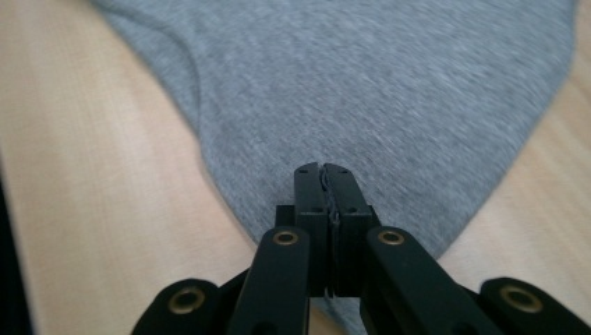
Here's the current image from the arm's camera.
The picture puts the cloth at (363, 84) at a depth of 182 mm.
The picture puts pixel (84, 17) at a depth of 194 mm.
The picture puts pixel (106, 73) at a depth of 183 mm.
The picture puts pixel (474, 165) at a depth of 167 mm.
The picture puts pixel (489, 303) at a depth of 57 mm.
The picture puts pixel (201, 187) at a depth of 162 mm.
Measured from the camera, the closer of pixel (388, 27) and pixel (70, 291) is pixel (70, 291).
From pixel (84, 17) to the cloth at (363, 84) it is 183 mm.
